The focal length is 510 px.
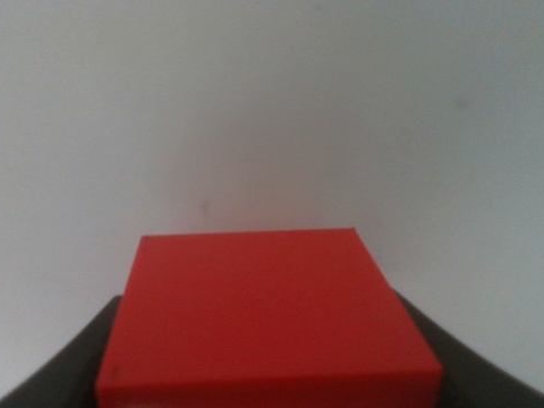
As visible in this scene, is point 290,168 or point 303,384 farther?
point 290,168

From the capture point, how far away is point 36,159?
135 mm

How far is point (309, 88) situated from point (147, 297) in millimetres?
72

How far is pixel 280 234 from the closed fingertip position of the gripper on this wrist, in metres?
0.025

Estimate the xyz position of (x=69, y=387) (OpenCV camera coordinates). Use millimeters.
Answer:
(-32, 29, 80)

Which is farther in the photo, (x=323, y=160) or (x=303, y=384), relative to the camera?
(x=323, y=160)

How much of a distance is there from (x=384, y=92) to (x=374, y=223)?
3.8 cm

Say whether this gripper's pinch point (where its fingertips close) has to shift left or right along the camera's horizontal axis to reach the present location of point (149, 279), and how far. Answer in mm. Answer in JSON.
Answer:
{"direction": "left", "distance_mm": 22}

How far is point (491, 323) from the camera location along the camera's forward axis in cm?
16.5

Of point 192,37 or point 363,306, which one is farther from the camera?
point 192,37

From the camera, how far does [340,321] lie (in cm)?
9.4

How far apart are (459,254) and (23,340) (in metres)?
0.134

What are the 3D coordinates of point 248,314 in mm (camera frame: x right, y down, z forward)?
(-4, 20, 94)

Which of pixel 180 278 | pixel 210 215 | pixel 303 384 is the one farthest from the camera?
pixel 210 215

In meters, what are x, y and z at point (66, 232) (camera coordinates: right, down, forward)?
(-0.058, 0.008, 0.143)

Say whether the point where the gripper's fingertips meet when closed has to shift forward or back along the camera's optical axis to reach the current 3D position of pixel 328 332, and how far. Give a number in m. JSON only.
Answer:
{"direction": "back", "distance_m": 0.029}

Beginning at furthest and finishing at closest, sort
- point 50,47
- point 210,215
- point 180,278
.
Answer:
point 210,215 → point 50,47 → point 180,278

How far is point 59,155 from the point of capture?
136 mm

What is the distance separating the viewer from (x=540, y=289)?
162 millimetres

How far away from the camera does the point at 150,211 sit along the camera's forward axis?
0.145m

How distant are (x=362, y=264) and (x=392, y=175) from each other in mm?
41

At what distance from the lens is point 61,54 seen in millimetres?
128

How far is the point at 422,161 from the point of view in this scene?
0.146 metres

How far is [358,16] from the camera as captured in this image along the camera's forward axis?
132 millimetres

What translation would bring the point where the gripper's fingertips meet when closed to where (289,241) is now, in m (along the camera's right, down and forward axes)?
(0.007, -0.022, 0.002)

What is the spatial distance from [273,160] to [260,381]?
0.076 meters
